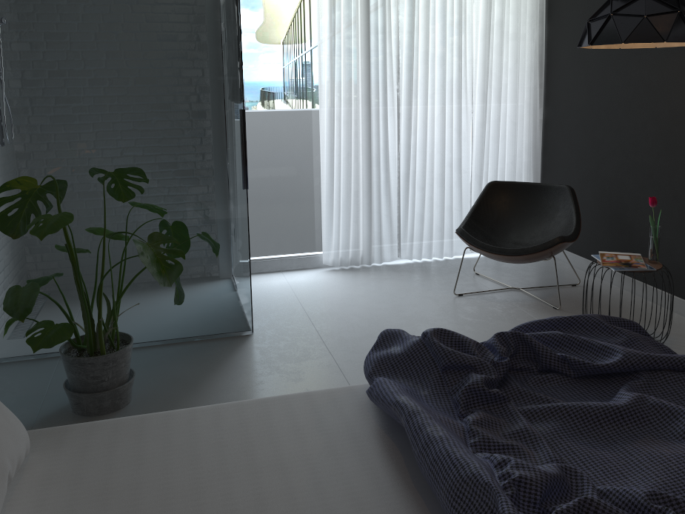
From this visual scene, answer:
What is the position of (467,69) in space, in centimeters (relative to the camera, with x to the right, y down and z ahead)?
(97, -145, 492)

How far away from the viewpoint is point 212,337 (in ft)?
12.3

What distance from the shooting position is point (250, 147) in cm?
477

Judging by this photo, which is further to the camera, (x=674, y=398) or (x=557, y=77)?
(x=557, y=77)

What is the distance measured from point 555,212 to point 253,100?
2286mm

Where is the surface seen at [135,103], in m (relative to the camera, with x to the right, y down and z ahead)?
(-1.06, -0.79, 3.33)

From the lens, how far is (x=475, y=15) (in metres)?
4.82

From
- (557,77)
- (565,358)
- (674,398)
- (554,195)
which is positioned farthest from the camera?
(557,77)

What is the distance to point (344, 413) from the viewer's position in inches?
78.5

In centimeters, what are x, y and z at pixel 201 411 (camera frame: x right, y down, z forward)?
(-42, 46, 203)

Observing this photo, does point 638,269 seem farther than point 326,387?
Yes

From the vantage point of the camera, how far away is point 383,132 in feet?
15.9

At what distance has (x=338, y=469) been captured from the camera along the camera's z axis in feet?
5.64

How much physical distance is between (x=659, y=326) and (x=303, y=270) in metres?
2.47

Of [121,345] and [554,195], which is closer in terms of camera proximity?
[121,345]

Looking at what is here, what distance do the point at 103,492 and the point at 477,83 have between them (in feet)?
13.7

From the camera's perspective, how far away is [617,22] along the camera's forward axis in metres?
3.00

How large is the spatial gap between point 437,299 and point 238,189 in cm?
154

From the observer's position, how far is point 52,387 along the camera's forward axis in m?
3.20

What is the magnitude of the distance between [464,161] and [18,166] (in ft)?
10.4

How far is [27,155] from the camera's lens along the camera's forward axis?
129 inches

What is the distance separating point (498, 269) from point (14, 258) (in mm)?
3252

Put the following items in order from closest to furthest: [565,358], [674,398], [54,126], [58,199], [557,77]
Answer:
[674,398] → [565,358] → [58,199] → [54,126] → [557,77]
